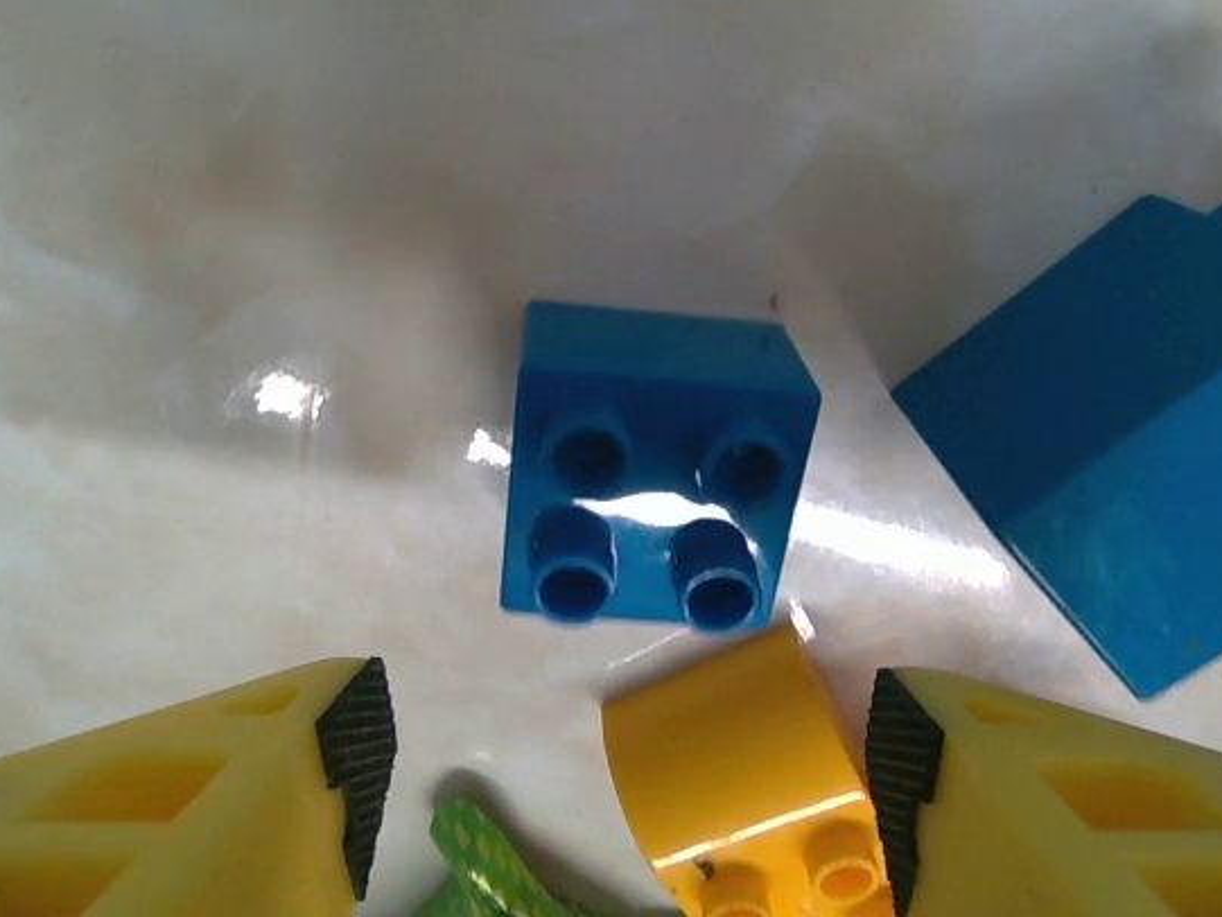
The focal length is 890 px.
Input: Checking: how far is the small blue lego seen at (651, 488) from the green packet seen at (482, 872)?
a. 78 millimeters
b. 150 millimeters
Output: a
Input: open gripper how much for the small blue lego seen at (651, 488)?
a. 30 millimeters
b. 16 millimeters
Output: a
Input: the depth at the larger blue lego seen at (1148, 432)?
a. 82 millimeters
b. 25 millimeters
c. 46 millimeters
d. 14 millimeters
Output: a
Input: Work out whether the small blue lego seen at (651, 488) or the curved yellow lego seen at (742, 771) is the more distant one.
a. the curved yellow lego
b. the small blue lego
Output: a
